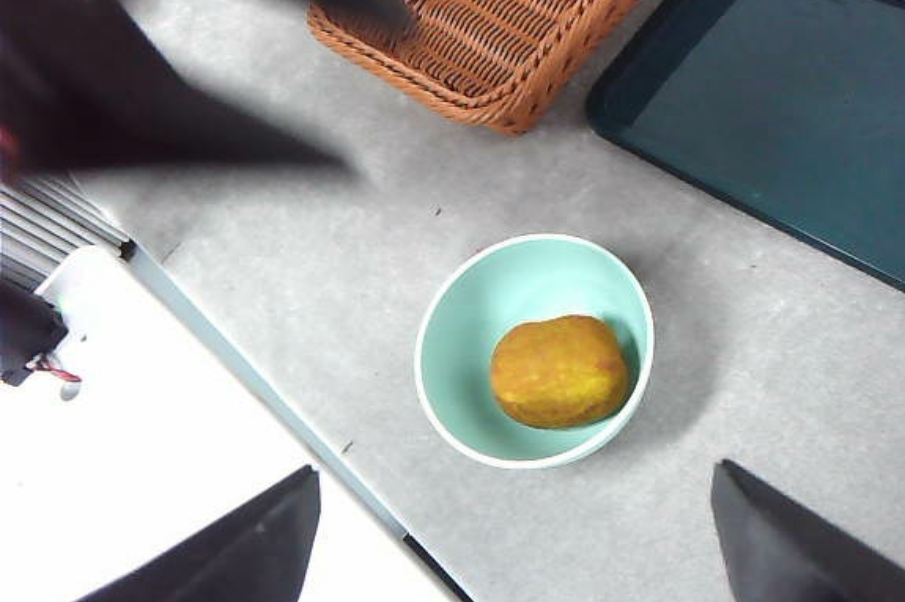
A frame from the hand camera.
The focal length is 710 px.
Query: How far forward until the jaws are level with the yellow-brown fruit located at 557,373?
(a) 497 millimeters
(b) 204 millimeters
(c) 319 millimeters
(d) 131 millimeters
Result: (b)
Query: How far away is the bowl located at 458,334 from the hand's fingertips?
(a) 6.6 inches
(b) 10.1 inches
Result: (b)
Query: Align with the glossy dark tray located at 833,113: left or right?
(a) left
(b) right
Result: (b)
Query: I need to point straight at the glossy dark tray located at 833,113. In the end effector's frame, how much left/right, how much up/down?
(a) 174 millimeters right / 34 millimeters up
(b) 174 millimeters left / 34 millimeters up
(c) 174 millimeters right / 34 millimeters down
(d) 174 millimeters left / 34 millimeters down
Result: (a)
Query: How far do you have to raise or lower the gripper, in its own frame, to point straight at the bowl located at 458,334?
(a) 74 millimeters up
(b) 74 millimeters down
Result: (b)
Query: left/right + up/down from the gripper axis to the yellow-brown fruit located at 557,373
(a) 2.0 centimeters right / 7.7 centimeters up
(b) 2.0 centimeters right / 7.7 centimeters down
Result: (b)
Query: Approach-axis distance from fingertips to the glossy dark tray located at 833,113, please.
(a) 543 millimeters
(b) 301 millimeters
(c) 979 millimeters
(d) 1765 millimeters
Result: (b)
